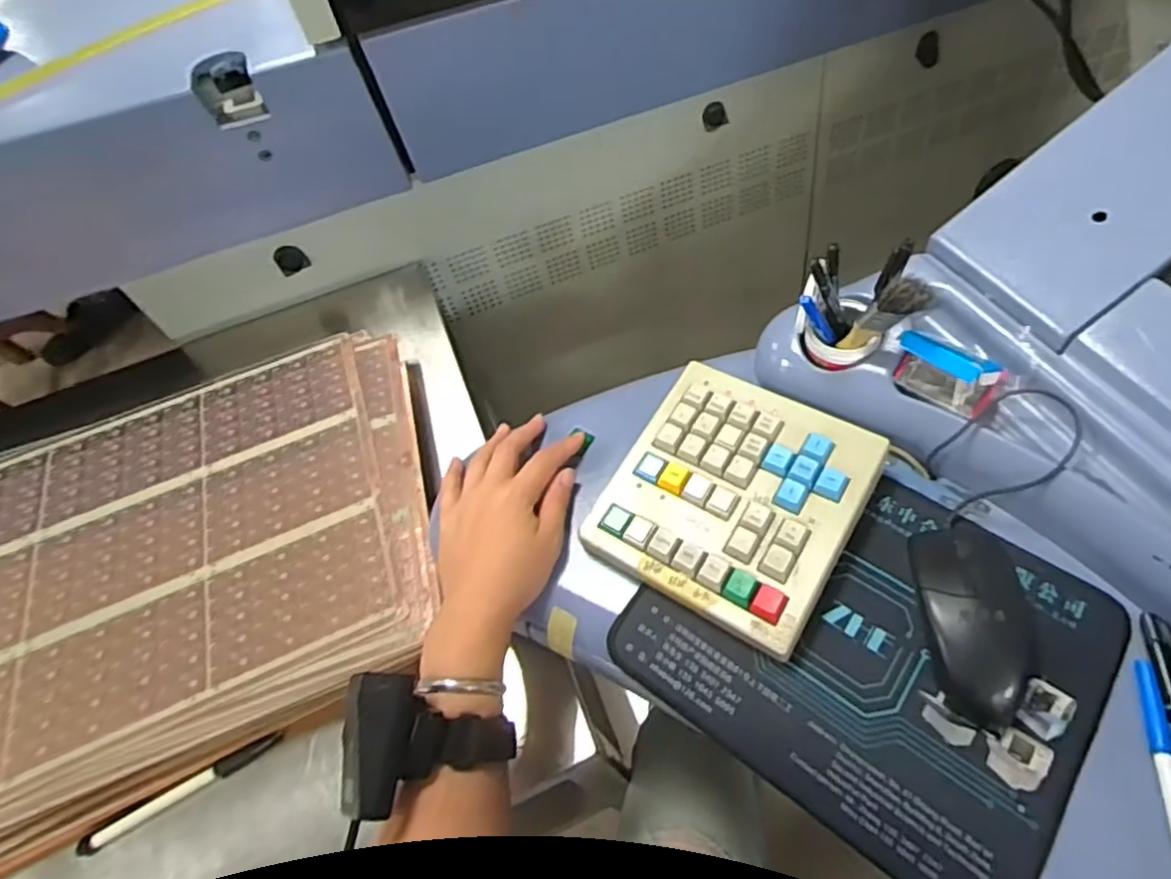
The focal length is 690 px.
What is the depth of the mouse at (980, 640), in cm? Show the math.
Opposite edges: (952, 520), (1003, 730)
Actual span ≈ 12.9 cm
Apparent span = √((1003 − 952)² + (730 − 520)²) = 216 px
Distance = focal length × actual span / apparent span = 690 × 12.9 / 216 = 41.2 cm
